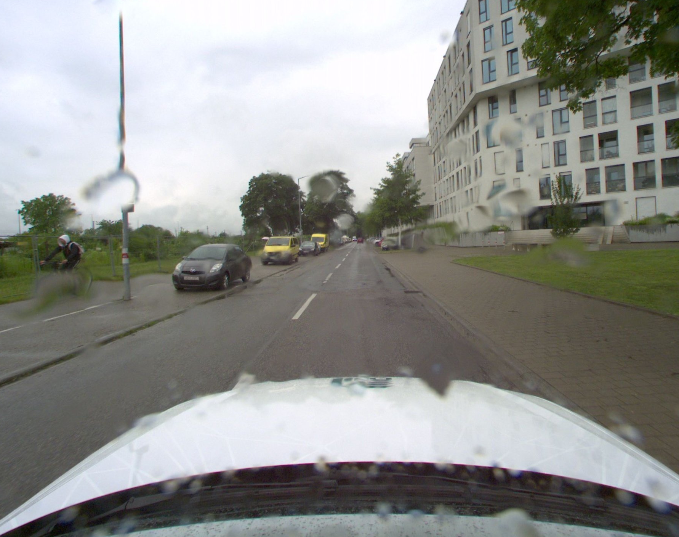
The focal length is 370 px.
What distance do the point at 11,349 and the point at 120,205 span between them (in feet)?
18.1

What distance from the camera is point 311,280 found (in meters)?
13.5

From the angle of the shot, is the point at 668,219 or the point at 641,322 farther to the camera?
the point at 668,219

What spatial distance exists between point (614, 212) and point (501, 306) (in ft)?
107

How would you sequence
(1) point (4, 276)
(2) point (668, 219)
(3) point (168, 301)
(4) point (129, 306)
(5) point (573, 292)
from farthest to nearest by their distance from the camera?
1. (2) point (668, 219)
2. (1) point (4, 276)
3. (3) point (168, 301)
4. (4) point (129, 306)
5. (5) point (573, 292)

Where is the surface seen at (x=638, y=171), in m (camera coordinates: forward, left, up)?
(29.99, -25.73, 8.18)

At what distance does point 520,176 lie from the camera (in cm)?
3491

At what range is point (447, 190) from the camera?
53920 millimetres

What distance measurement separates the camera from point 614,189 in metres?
29.7

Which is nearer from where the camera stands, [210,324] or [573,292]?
[210,324]

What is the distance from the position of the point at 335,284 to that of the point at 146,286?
6576mm

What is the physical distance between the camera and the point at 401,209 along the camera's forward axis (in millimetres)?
36321

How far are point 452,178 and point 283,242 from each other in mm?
31779

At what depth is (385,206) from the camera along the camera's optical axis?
118ft

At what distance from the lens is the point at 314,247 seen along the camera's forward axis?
37.1 meters

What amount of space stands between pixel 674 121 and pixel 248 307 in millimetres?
8568

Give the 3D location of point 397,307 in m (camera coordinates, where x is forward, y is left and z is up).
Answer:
(7.87, -1.26, -0.80)

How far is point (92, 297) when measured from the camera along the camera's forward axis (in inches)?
438

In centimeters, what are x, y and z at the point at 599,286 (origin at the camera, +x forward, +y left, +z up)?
(827, -599, -40)

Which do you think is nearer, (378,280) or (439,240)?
(378,280)

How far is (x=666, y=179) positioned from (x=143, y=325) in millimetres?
36670

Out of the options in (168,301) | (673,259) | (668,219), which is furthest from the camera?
(668,219)

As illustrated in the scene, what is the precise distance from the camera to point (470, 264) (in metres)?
15.7
